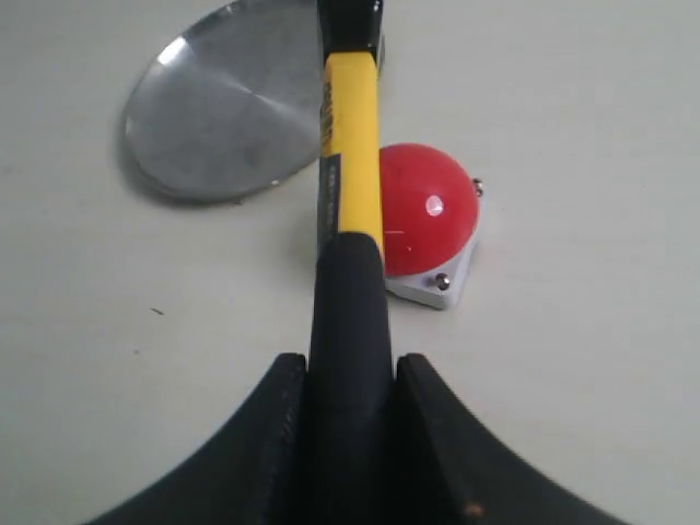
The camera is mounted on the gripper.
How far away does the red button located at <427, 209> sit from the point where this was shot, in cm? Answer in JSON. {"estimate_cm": 31.3}
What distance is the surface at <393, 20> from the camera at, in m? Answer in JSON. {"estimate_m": 0.520}
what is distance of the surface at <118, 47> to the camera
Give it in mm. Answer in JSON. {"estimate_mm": 631}
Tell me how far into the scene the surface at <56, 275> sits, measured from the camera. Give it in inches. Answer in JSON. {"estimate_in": 18.5}
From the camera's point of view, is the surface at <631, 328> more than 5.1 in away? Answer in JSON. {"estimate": true}
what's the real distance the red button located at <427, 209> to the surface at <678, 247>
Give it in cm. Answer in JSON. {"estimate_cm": 15.5}
